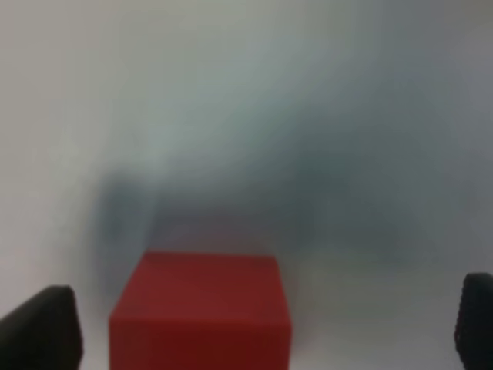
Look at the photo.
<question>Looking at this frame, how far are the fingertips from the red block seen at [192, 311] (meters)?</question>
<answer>0.023 meters</answer>
